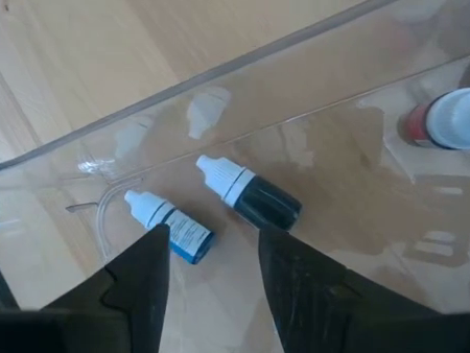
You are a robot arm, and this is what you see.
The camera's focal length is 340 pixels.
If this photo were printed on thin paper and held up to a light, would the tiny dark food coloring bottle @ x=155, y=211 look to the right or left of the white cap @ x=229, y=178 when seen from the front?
left
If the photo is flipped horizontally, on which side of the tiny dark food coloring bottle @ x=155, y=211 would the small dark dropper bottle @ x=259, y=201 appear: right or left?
left
